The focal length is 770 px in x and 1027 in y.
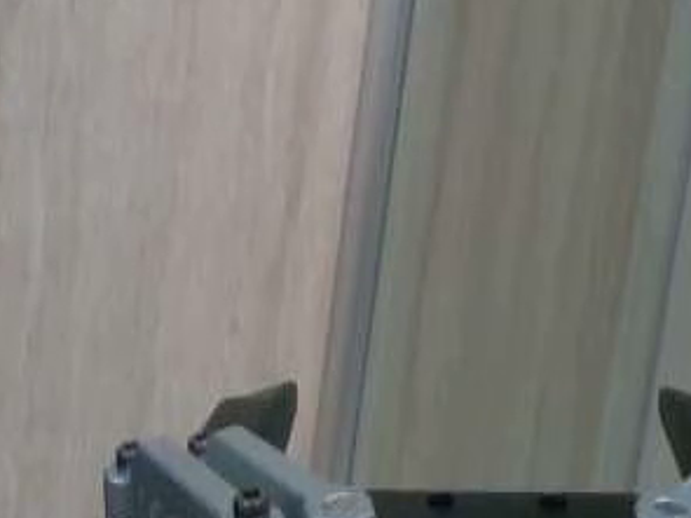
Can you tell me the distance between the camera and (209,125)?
2.398 ft

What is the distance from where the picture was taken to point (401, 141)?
0.862m

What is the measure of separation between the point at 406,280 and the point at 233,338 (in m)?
0.202

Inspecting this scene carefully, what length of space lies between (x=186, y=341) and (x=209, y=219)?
0.091 m

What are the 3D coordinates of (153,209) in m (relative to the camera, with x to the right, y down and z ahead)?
(-0.172, -0.035, 0.715)

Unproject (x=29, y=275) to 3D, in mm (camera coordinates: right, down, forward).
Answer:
(-255, 8, 659)

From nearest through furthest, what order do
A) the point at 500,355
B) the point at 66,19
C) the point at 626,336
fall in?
the point at 66,19, the point at 626,336, the point at 500,355

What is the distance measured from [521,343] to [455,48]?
0.251m

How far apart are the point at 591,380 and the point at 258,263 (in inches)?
13.59

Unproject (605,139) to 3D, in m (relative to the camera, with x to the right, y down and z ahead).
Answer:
(0.250, -0.086, 0.708)

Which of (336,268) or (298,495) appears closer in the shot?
(298,495)

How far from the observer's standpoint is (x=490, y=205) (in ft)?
2.647

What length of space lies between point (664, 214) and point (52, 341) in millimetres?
539

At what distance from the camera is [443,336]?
85.9cm

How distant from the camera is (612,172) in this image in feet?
2.306

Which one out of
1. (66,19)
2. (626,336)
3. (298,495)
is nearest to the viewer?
(298,495)

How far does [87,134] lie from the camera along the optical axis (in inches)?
26.04

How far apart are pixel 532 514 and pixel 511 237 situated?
0.651 m

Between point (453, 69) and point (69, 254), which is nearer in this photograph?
point (69, 254)

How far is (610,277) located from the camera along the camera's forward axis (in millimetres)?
709

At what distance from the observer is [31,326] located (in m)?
0.670

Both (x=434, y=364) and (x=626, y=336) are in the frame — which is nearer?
(x=626, y=336)

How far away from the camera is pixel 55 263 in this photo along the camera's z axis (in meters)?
0.670
